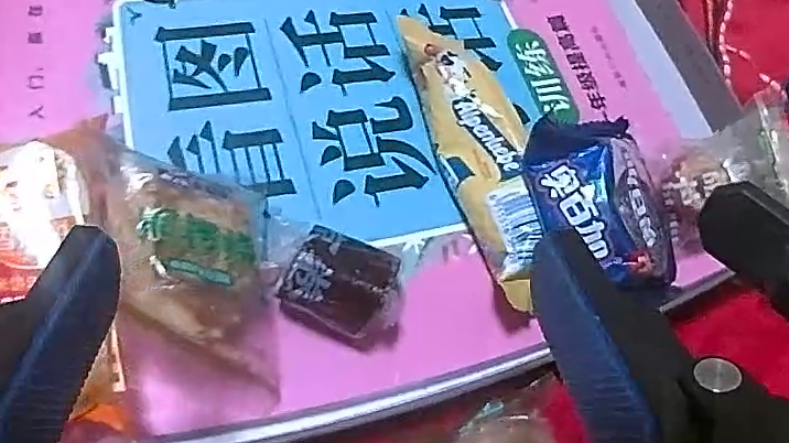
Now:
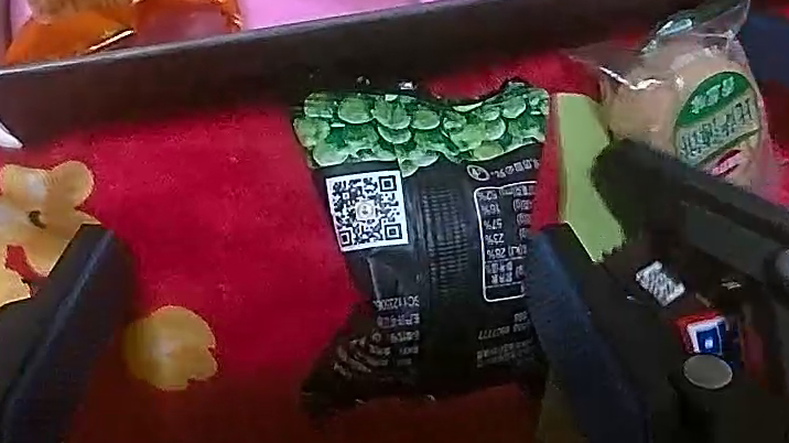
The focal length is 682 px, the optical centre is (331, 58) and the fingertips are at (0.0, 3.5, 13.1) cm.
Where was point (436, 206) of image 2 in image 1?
out of view
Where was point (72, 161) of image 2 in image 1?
out of view
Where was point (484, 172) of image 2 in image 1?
out of view
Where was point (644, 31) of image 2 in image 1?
[464, 411]
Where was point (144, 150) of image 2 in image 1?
out of view
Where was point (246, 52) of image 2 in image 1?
out of view
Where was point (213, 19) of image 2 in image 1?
[116, 438]
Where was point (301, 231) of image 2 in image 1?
out of view
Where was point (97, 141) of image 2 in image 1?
out of view
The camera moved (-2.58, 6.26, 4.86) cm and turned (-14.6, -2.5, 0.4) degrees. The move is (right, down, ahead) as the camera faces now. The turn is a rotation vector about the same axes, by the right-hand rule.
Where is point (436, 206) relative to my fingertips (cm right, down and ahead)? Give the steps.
In image 1: out of view, so can't triangulate
Depth by eye ≈ 11.6 cm
Right of the camera = (x - centre x) * depth / focal length = (436 - 331) * 11.6 / 682 = 1.8 cm
Down from the camera = (y - centre y) * depth / focal length = (206 - 58) * 11.6 / 682 = 2.5 cm
Offset = (right, down, depth) - fingertips = (1.8, 2.5, 11.6) - (0.0, 3.5, 13.1) = (1.8, -1.0, -1.5) cm
Would the fingertips close on that exact spot? maybe
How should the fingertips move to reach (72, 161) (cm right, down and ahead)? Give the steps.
In image 1: out of view, so can't triangulate
Depth by eye ≈ 11.5 cm
Right of the camera ≈ -4.6 cm
Down from the camera ≈ 1.8 cm
Offset = (right, down, depth) - fingertips = (-4.6, 1.8, 11.5) - (0.0, 3.5, 13.1) = (-4.6, -1.7, -1.6) cm
Would the fingertips close on that exact spot? no
